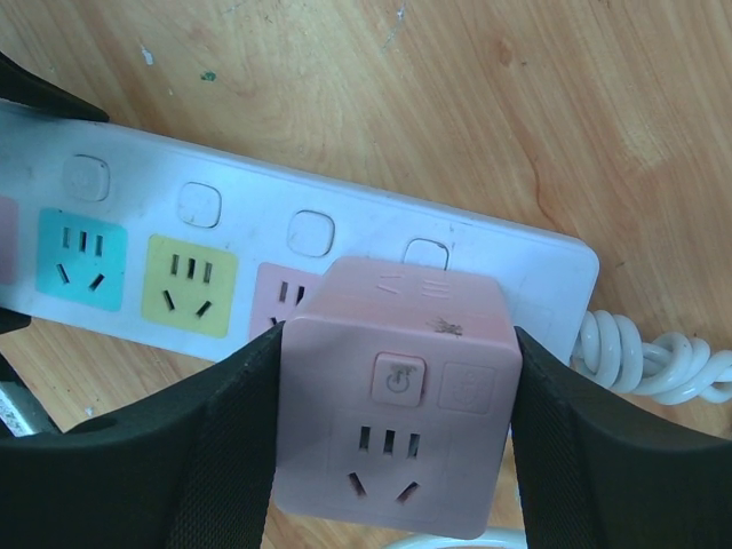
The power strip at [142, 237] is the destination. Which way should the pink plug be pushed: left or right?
left
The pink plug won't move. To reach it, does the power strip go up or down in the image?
down
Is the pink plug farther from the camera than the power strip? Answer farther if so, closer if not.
closer
